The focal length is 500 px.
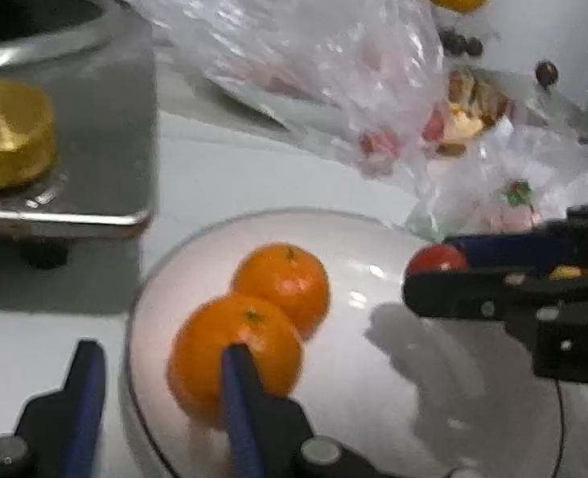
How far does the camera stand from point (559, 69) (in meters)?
0.841

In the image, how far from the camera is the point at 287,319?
169mm

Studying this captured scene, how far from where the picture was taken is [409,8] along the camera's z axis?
38.2 cm

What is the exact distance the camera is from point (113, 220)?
158mm

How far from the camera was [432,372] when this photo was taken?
211mm

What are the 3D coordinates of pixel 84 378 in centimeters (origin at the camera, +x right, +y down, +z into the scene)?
(-4.4, 3.1, 9.6)

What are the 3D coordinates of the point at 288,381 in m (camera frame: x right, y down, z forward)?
(0.000, 0.046, 0.157)

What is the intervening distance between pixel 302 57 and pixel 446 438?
11.18 inches

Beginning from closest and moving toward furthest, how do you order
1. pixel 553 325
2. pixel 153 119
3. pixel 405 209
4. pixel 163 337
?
pixel 553 325
pixel 163 337
pixel 153 119
pixel 405 209

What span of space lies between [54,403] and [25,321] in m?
0.120

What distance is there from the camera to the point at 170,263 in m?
0.193

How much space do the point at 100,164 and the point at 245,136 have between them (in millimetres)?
227

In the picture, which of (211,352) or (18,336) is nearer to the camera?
(211,352)

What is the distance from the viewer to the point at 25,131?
14.0 cm

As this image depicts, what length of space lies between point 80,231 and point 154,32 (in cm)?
23.5

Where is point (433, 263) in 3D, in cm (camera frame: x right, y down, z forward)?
(5.7, 1.0, 19.3)

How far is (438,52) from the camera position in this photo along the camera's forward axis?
0.416 meters

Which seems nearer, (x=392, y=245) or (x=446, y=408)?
(x=446, y=408)

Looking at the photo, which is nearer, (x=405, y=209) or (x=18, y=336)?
(x=18, y=336)

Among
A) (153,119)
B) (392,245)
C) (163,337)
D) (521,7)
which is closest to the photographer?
(163,337)

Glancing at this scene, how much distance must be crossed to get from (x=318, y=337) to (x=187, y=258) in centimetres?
6.6

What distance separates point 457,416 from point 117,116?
18.9cm

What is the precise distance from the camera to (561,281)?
138 mm
